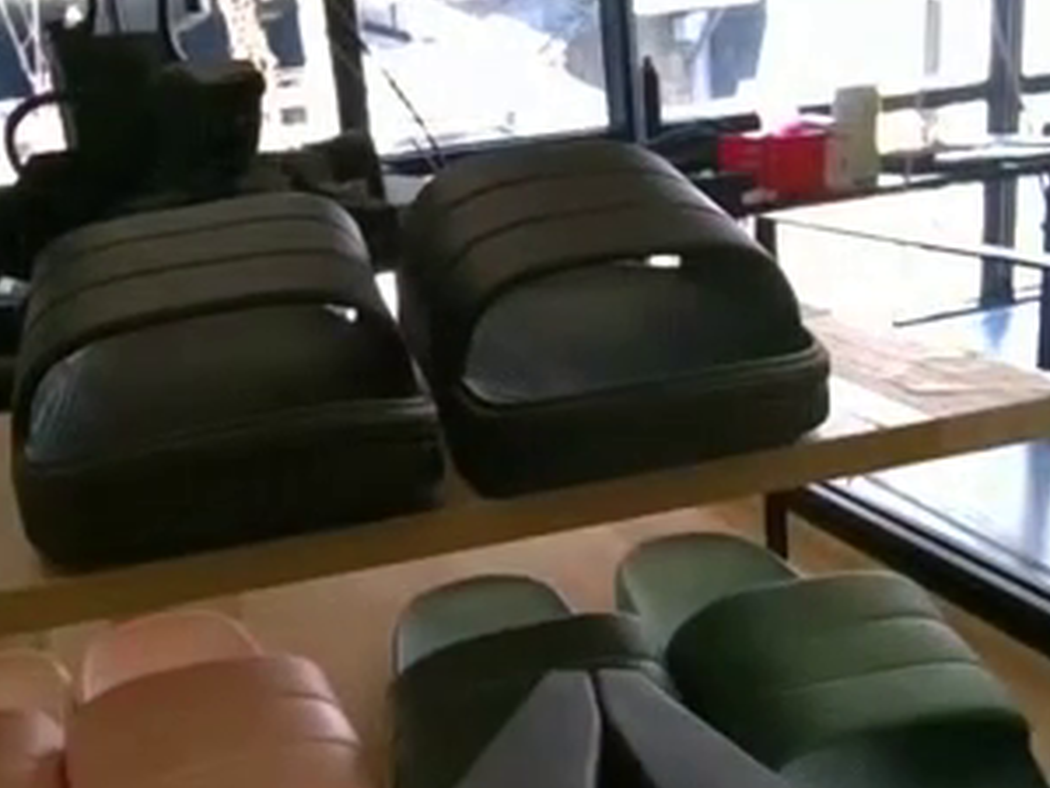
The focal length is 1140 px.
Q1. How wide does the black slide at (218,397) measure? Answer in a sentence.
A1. A grasp on the black slide at (218,397) requires a jaw opening of about 9.1 cm.

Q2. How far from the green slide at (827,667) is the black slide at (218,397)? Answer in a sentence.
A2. The estimated distance from the green slide at (827,667) to the black slide at (218,397) is 21.2 cm.

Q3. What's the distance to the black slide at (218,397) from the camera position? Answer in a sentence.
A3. From the viewpoint of this photo, the black slide at (218,397) is 26.1 cm away.

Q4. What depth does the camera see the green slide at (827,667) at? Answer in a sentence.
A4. The green slide at (827,667) appears at a camera distance of 36.4 cm.

